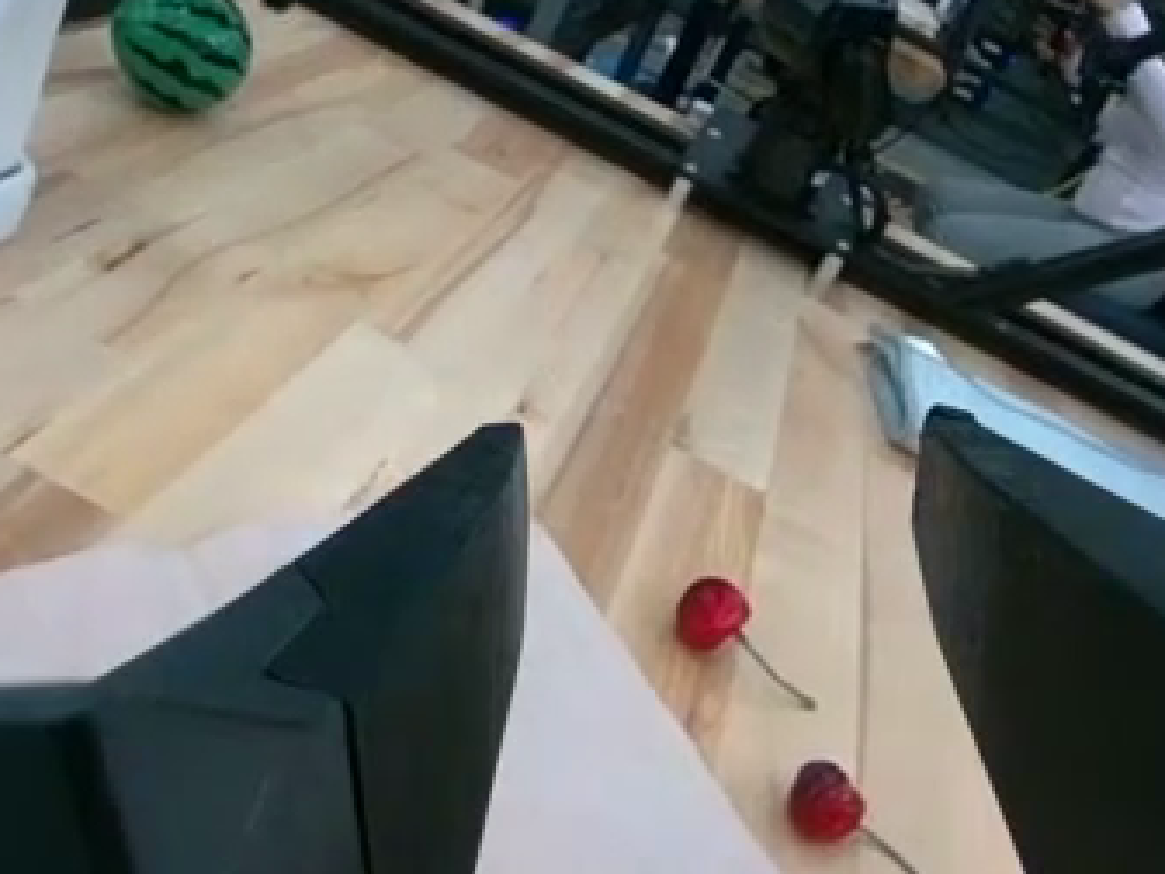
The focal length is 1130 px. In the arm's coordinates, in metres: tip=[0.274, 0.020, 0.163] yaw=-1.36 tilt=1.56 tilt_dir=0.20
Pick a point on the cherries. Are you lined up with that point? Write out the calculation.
Cherries: at (712, 619)
Spot straight below the gripper: below the image
Gap right in the image: about 0.094 m
Gap up in the image: about 0.196 m
Image right, in the arm's axes = (cos(yaw), sin(yaw)) = (cos(-1.36), sin(-1.36)) = (0.209, -0.978)
Image up, in the arm's axes = (-sin(yaw), cos(yaw)) = (0.978, 0.209)
Move = gap right * image right + gap up * image up = 0.094 * (0.209, -0.978) + 0.196 * (0.978, 0.209) = (0.211, -0.051) m
Goal = tip + move = (0.274, 0.020) + (0.211, -0.051) = (0.485, -0.031) m
Distance to move = sqrt(0.211^2 + (-0.051)^2) = 0.217 m
Lined up (within 0.02 m)? 0.217 >= 0.02, so no
